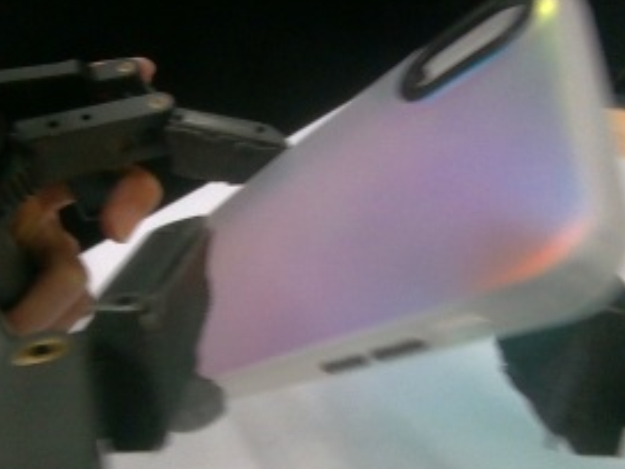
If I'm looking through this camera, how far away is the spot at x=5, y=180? That's 13.9 centimetres.
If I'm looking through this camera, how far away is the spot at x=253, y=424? That's 30.4 centimetres.
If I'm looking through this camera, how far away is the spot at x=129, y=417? That's 10.5 centimetres.
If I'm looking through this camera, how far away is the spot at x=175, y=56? That's 102.8 centimetres.
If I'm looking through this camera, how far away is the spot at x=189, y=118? That's 16.1 centimetres.
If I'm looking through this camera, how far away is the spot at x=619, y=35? That's 134.5 centimetres.
